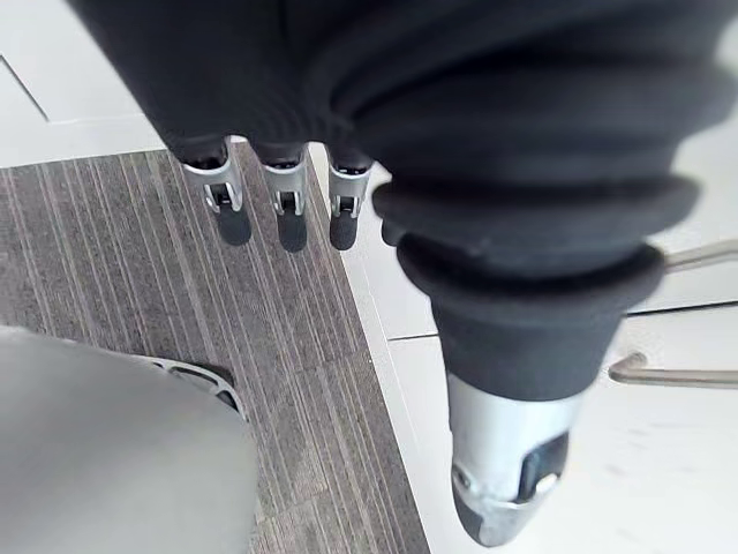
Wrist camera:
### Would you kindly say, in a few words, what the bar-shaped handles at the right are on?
On a white surface

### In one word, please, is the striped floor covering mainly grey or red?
Grey

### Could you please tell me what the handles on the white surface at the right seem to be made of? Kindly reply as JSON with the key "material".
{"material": "metal"}

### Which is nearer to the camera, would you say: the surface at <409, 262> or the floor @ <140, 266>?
surface at <409, 262>

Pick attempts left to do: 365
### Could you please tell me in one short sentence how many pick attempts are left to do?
There are 365 pick attempts left to do.

